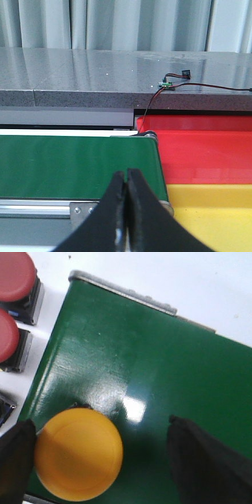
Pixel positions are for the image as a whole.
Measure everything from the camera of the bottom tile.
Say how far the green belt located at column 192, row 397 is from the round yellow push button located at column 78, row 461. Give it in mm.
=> I get 113 mm.
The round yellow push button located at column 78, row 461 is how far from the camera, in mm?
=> The round yellow push button located at column 78, row 461 sits about 123 mm away.
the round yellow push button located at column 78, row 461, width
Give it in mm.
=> Approximately 40 mm.
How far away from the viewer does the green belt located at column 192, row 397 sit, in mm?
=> 203 mm.
